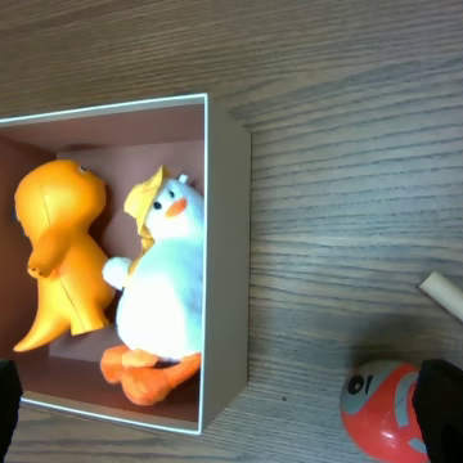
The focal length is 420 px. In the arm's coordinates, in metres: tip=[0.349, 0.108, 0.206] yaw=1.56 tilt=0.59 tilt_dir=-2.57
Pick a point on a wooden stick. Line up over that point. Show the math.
Wooden stick: pixel (462, 306)
Spot straight below the gripper: (316, 294)
Gap right in the image ≈ 0.088 m
Gap up in the image ≈ -0.003 m
Image right, in the arm's axes = (cos(yaw), sin(yaw)) = (cos(1.56), sin(1.56)) = (0.011, 1.000)
Image up, in the arm's axes = (-sin(yaw), cos(yaw)) = (-1.000, 0.011)
Move = gap right × image right + gap up × image up = 0.088 × (0.011, 1.000) + (-0.003) × (-1.000, 0.011) = (0.004, 0.088) m
Target = tip + move = (0.349, 0.108) + (0.004, 0.088) = (0.353, 0.196) m
Distance to move = √(0.004² + 0.088²) = 0.088 m
Lined up to begin with (within 0.02 m)? 0.088 ≥ 0.02, so no
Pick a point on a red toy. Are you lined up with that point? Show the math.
Red toy: pixel (378, 387)
Spot straight below the gripper: (316, 294)
Gap right in the image ≈ 0.039 m
Gap up in the image ≈ -0.046 m
Image right, in the arm's axes = (cos(yaw), sin(yaw)) = (cos(1.56), sin(1.56)) = (0.011, 1.000)
Image up, in the arm's axes = (-sin(yaw), cos(yaw)) = (-1.000, 0.011)
Move = gap right × image right + gap up × image up = 0.039 × (0.011, 1.000) + (-0.046) × (-1.000, 0.011) = (0.046, 0.038) m
Target = tip + move = (0.349, 0.108) + (0.046, 0.038) = (0.395, 0.146) m
Distance to move = √(0.046² + 0.038²) = 0.060 m
Lined up (within 0.02 m)? 0.060 ≥ 0.02, so no
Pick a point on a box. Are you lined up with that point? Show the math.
Box: pixel (127, 136)
Spot straight below the gripper: (316, 294)
Gap right in the image ≈ -0.140 m
Gap up in the image ≈ 0.119 m
Image right, in the arm's axes = (cos(yaw), sin(yaw)) = (cos(1.56), sin(1.56)) = (0.011, 1.000)
Image up, in the arm's axes = (-sin(yaw), cos(yaw)) = (-1.000, 0.011)
Move = gap right × image right + gap up × image up = -0.140 × (0.011, 1.000) + 0.119 × (-1.000, 0.011) = (-0.121, -0.139) m
Target = tip + move = (0.349, 0.108) + (-0.121, -0.139) = (0.228, -0.031) m
Distance to move = √((-0.121)² + (-0.139)²) = 0.184 m
Lined up (within 0.02 m)? 0.184 ≥ 0.02, so no
